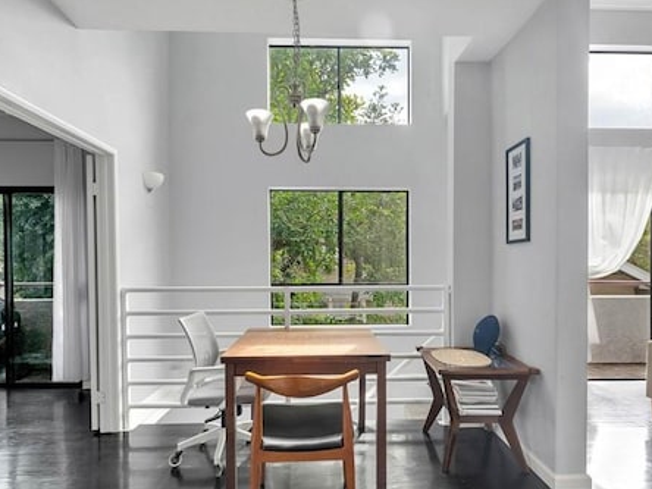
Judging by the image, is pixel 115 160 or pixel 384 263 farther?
pixel 384 263

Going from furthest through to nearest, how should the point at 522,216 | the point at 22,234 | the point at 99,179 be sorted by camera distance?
1. the point at 22,234
2. the point at 99,179
3. the point at 522,216

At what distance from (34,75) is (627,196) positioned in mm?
4873

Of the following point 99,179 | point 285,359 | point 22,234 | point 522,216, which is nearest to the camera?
point 285,359

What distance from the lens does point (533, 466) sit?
3.00m

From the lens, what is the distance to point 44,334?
17.1 ft

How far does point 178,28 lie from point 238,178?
2.31m

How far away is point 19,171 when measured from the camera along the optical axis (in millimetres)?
5156

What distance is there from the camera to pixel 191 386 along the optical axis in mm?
3123

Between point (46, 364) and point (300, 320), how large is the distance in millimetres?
2629

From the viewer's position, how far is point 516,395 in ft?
9.91

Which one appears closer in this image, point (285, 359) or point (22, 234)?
point (285, 359)

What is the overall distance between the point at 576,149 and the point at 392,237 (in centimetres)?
303

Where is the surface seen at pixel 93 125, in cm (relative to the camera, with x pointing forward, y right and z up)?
(347, -154, 78)

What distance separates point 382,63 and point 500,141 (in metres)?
2.57

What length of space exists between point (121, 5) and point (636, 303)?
591 cm

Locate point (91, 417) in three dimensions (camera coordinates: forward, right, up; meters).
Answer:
(3.84, -1.75, -1.30)

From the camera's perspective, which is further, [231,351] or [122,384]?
[122,384]

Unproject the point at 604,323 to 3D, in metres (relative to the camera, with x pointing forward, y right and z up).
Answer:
(5.87, 3.21, -0.92)

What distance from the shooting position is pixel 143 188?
4485 mm

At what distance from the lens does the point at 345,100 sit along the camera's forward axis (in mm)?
5766

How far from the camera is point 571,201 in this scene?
108 inches

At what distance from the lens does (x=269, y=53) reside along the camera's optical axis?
5.69m
